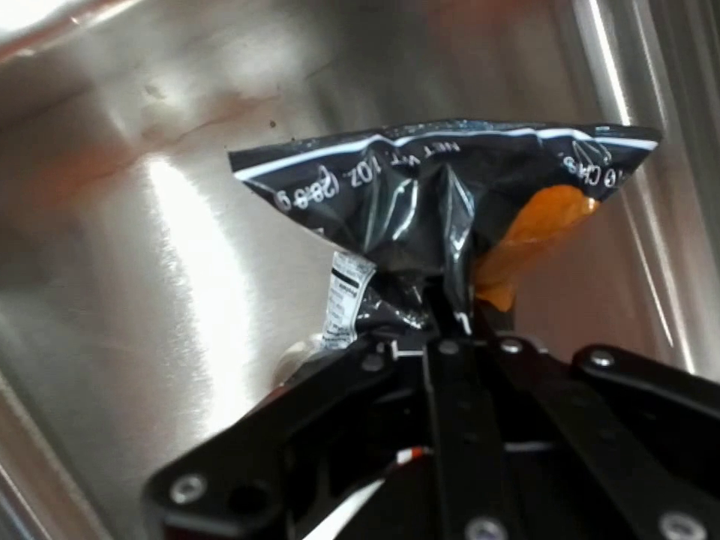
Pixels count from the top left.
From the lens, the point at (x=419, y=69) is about 9.7 inches away.
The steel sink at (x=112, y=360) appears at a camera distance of 11.9 inches.
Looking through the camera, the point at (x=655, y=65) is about 9.2 inches away.
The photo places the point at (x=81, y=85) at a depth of 9.9 inches.
